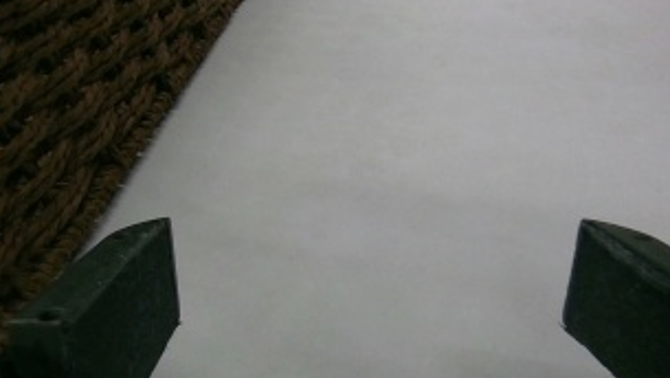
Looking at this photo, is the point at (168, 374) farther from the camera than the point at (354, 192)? no
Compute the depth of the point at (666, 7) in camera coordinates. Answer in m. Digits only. 0.225
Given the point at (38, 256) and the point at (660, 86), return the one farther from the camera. point at (660, 86)
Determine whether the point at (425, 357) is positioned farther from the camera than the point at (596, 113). no
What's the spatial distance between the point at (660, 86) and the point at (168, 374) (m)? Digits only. 0.196
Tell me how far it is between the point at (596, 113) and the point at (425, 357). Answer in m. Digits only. 0.116
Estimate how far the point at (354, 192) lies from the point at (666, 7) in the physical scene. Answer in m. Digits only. 0.186
